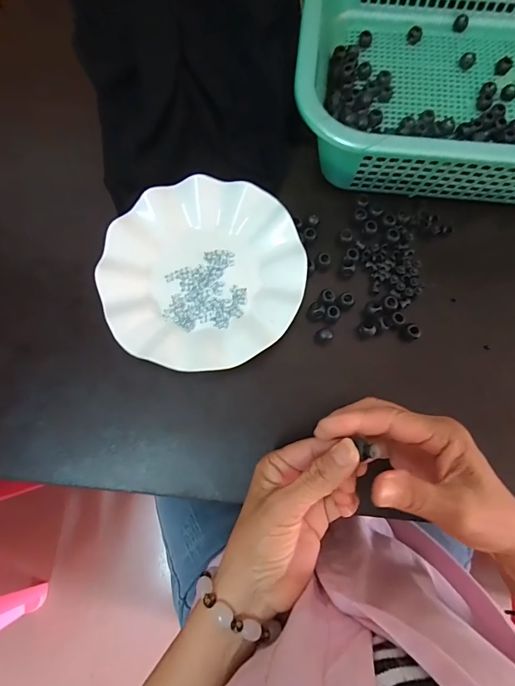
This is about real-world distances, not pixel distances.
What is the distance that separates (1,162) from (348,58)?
0.396 meters

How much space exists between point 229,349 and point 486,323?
0.242 metres

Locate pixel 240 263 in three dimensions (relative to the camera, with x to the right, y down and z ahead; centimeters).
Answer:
(-1.6, -7.7, 36.1)

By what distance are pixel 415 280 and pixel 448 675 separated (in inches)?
11.22

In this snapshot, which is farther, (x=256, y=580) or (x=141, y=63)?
(x=141, y=63)

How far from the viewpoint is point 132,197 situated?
1.149 ft

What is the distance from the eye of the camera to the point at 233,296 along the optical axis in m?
0.353

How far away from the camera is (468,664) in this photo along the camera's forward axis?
189mm

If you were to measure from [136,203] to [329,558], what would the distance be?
361 millimetres

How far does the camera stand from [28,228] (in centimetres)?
39.9

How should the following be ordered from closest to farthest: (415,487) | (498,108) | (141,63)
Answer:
(415,487) → (141,63) → (498,108)

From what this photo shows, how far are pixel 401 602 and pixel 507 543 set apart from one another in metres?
0.077

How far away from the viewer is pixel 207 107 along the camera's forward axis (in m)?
0.343

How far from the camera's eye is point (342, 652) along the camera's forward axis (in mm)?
200

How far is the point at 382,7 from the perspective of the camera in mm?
419

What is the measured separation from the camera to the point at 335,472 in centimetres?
23.1

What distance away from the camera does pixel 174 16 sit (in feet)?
0.990

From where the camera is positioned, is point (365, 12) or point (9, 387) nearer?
point (9, 387)

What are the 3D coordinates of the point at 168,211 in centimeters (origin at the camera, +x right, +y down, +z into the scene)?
(-8.7, -12.8, 36.5)

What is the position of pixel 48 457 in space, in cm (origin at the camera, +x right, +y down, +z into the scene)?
(-18.4, 10.1, 32.8)

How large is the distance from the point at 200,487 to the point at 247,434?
0.059 m

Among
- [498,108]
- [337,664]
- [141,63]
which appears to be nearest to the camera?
[337,664]
